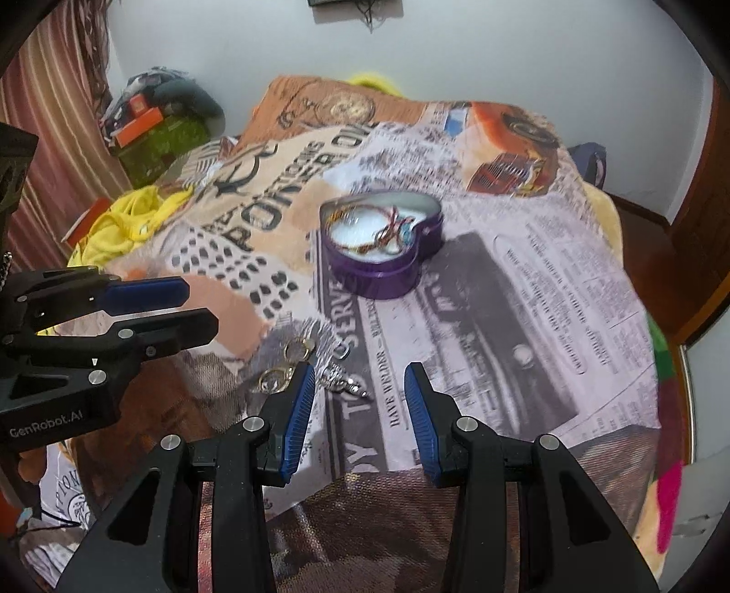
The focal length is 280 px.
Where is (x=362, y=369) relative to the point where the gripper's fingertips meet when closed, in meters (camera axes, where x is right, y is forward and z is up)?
(0.002, 0.029, -0.002)

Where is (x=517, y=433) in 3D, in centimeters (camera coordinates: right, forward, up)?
(8.4, 11.7, -6.8)

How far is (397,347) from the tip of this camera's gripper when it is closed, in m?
0.043

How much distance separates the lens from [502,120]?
0.472 m

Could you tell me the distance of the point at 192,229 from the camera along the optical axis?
0.746ft

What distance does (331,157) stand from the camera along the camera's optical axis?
0.319 m

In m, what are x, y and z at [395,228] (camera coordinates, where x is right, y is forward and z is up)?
(0.030, 0.207, 0.055)

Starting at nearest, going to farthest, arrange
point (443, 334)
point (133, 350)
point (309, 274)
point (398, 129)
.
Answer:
point (133, 350) → point (443, 334) → point (309, 274) → point (398, 129)

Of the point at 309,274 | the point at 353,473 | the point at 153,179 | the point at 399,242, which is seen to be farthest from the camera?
the point at 153,179

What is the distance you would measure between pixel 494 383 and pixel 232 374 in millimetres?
154

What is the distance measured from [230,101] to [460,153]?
1.567 m

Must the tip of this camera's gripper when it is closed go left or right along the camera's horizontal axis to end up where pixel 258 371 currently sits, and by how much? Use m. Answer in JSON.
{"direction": "left", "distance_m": 0.062}

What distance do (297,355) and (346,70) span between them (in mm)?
1424

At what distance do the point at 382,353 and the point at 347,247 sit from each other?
8.1 cm

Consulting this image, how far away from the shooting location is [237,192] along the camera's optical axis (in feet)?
0.947

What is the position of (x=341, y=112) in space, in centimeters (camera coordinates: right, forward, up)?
(-3.2, 50.0, 40.0)

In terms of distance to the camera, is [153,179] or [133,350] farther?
[153,179]

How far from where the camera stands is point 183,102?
104.8 centimetres

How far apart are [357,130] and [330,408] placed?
36.0cm

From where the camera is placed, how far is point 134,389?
13.3 centimetres

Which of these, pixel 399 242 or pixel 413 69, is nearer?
pixel 399 242

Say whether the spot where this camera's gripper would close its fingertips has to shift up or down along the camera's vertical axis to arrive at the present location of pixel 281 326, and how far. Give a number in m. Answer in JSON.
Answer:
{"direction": "up", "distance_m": 0.020}

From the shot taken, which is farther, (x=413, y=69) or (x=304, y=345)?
(x=413, y=69)

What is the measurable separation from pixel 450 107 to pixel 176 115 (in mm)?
1438

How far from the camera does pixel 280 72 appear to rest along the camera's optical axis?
105.8 cm

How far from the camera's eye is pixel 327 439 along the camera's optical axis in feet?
0.437

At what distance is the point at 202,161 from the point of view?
33.77 inches
